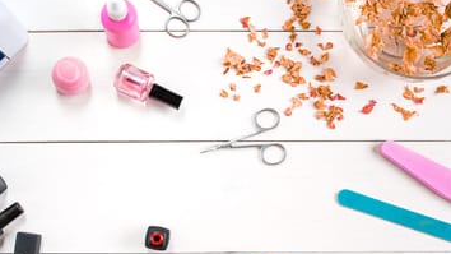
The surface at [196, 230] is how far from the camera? 73.7 centimetres.
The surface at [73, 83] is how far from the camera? 71.4 centimetres.
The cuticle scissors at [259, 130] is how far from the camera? 73.5 centimetres.
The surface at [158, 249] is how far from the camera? 71.8 centimetres.
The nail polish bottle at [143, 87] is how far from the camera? 72.2 centimetres.
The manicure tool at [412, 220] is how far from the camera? 73.4 centimetres.
